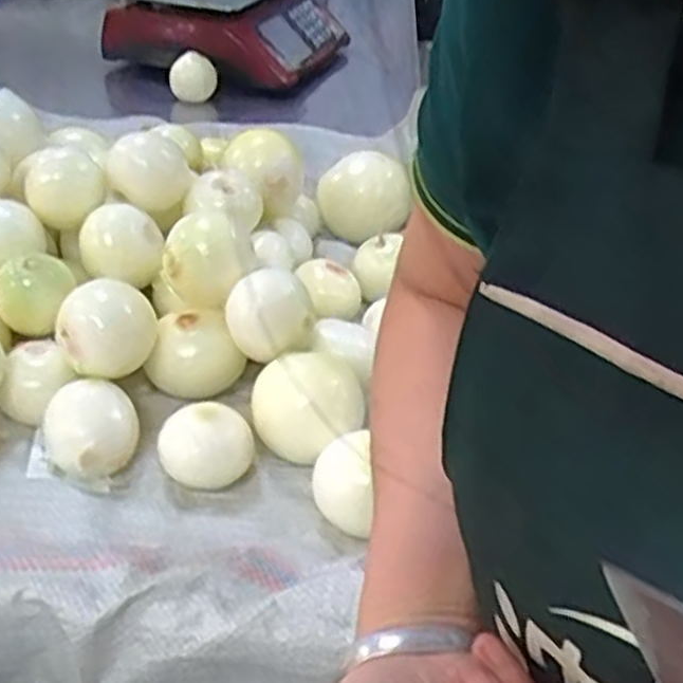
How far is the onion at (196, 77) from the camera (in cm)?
131.4
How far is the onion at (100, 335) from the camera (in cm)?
62.4
